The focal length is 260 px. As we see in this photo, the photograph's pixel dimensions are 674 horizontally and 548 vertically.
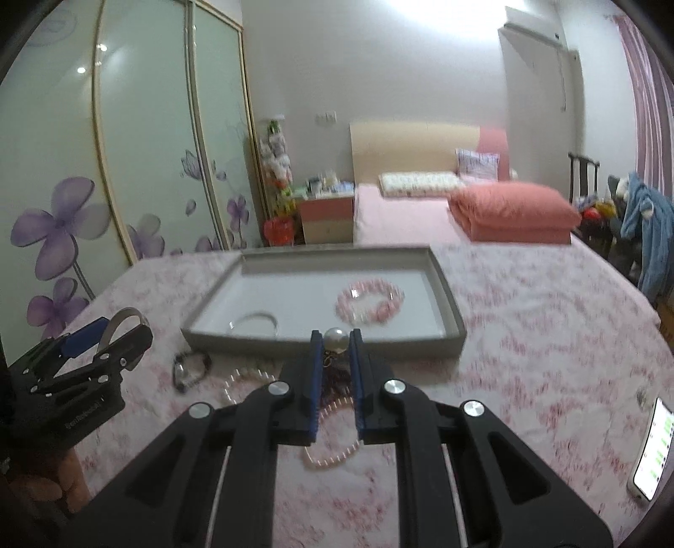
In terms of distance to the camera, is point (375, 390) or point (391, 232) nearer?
point (375, 390)

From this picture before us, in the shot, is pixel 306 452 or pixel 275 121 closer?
pixel 306 452

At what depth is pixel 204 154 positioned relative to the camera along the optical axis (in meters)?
1.39

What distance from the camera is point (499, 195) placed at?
1.08 meters

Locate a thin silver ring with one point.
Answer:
(255,323)

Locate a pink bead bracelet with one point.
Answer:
(371, 302)

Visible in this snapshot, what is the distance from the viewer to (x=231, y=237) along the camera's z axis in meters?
1.80

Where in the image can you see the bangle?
(120, 321)

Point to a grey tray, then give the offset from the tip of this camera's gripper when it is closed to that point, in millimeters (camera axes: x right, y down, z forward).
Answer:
[451,312], offset (135, 8, 154)

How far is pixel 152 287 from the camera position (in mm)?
453

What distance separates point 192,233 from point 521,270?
5.177 feet

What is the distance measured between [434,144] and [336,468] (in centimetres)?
236.4

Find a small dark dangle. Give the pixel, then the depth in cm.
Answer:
[337,379], 24.1 cm

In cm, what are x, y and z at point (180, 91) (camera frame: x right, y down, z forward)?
(-94.6, -111.8, 105.9)

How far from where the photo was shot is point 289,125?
6.708ft

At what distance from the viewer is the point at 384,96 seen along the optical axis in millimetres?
1846

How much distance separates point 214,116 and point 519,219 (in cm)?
201.0

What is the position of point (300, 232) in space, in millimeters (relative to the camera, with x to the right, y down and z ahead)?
(-325, -382, 2313)

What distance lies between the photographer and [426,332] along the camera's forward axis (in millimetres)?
286

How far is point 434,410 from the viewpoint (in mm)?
63

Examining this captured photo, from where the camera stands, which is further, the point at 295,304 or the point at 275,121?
the point at 275,121

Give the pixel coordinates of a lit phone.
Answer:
(653,451)

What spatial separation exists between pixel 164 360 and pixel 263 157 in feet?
6.93
